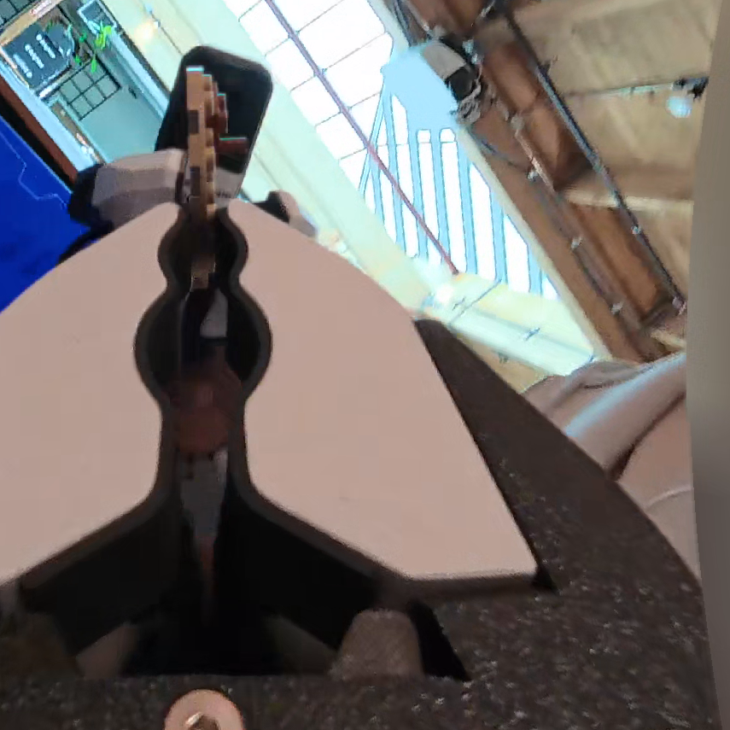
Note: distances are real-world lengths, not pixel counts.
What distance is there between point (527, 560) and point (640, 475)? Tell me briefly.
Straight line: 28.4 centimeters.

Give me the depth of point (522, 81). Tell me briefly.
It's 448.9 centimeters away.

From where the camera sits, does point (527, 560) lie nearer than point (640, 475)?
yes

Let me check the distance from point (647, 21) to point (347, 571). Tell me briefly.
That's roughly 423.4 centimeters.

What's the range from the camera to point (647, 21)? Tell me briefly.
Point (647, 21) sits about 365.9 centimeters away.

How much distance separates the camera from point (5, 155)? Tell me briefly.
The camera is 33.3 centimeters from point (5, 155).

